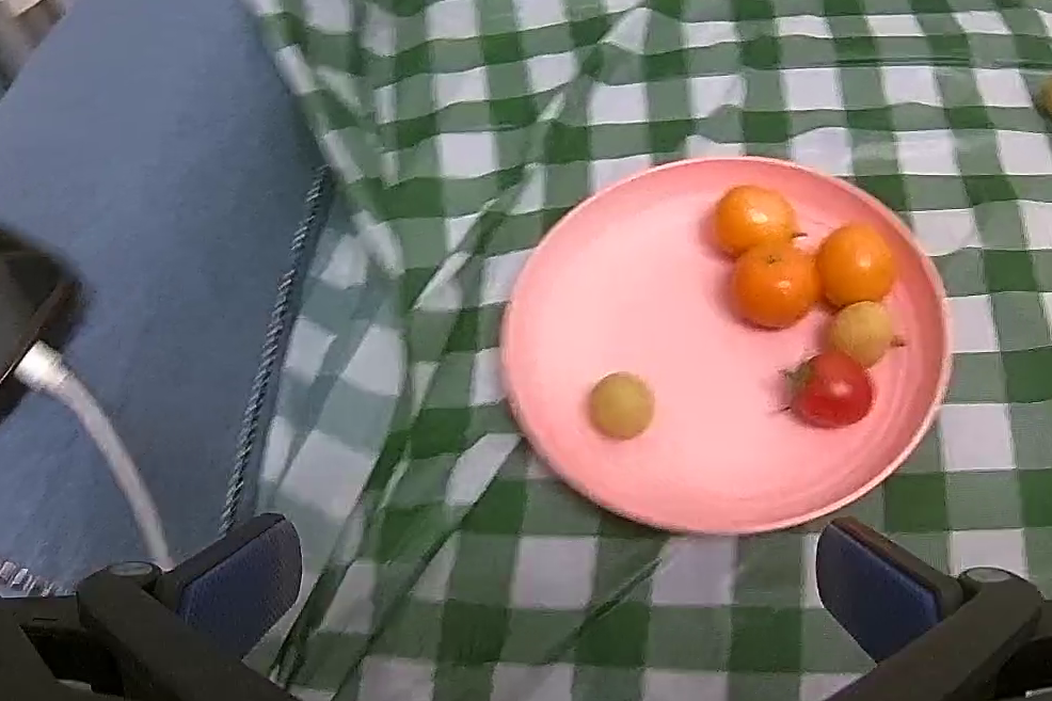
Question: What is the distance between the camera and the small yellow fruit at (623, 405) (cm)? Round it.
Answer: About 33cm.

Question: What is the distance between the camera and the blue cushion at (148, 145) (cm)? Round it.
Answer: About 32cm.

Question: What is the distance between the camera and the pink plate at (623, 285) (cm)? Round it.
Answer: About 38cm.

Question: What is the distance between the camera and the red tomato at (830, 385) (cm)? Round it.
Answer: About 31cm.

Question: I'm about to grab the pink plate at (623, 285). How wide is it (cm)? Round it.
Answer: About 20cm.

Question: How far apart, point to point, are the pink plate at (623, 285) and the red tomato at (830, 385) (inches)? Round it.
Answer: About 5in.

